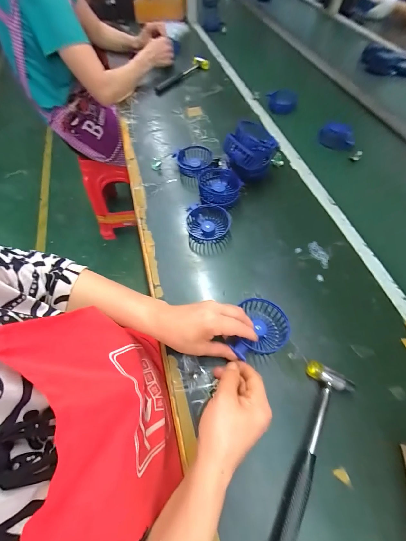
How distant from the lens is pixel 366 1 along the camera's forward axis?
106.3cm

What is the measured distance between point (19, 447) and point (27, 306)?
136 mm

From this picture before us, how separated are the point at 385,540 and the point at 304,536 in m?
0.10

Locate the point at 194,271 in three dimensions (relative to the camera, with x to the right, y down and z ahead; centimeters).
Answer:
(-1.7, 0.2, 44.7)

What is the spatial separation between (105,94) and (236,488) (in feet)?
3.28

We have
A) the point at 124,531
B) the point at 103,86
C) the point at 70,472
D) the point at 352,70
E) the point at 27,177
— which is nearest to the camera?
the point at 70,472

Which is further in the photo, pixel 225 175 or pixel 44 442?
pixel 225 175

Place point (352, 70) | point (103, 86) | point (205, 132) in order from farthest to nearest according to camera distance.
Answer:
point (352, 70)
point (103, 86)
point (205, 132)

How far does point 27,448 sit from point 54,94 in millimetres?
906

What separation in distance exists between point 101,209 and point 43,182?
0.56 metres

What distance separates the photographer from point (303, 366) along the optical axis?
1.162 ft

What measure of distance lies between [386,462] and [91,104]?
3.573ft

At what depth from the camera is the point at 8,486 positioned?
0.563 feet

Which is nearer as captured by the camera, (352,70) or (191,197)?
(191,197)

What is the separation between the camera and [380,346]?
36.2cm

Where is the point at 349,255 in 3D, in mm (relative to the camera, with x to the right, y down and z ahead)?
(283, -28, 442)

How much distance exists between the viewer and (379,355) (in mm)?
356

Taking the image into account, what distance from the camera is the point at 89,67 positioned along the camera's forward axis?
2.136ft

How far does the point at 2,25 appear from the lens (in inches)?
22.63

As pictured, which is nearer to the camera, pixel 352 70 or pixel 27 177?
pixel 352 70

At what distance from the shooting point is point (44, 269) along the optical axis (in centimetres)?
31.8

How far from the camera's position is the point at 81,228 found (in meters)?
1.46

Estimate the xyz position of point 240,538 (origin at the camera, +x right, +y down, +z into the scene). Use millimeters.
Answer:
(45, 317, 272)
